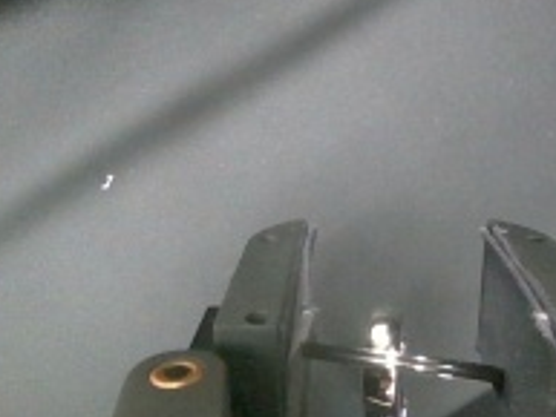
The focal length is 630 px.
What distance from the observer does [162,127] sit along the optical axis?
142 mm

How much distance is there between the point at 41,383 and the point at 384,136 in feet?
0.307

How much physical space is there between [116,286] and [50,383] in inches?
1.02

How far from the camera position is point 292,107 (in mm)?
141

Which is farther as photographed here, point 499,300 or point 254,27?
point 254,27

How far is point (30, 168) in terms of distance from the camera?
14.2 centimetres

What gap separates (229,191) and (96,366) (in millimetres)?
49

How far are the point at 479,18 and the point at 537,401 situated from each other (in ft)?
0.305

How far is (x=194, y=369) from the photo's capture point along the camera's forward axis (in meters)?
0.072

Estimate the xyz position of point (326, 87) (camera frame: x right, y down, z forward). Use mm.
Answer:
(11, -27, 141)

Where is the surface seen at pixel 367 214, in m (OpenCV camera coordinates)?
(0.020, 0.001, 0.140)

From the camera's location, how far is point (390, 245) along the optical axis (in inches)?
5.49

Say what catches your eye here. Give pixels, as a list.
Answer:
- thin silver metal ring (384,360)

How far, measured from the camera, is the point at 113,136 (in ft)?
0.466

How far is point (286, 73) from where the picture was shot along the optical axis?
0.464ft

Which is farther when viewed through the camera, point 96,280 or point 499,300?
point 96,280

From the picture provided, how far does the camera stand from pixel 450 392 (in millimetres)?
138
